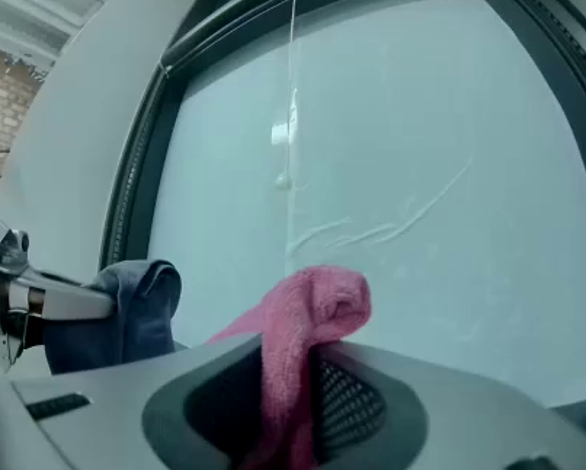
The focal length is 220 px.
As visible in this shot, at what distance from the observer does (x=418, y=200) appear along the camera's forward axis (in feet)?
0.735

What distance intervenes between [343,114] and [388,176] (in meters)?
0.120

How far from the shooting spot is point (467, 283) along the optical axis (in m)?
0.187

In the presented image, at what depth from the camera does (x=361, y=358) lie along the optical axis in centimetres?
8.0

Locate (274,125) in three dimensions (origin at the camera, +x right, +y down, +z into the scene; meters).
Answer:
(-0.032, -0.186, 0.349)

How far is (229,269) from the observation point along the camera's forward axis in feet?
1.115

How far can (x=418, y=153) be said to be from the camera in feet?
0.755

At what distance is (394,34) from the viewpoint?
0.261 m

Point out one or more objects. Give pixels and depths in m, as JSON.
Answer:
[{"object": "grey-blue cloth", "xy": [118, 313], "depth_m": 0.176}]

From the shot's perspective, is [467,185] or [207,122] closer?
[467,185]

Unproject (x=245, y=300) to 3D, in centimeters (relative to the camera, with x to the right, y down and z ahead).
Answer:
(-7.0, 9.7, 31.4)

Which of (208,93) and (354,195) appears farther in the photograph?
(208,93)

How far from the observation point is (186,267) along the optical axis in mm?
395

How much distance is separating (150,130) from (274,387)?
0.639 m

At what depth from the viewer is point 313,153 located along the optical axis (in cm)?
30.1

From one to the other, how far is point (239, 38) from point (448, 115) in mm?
510

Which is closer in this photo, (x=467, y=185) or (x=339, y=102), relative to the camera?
(x=467, y=185)

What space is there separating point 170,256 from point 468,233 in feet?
1.646
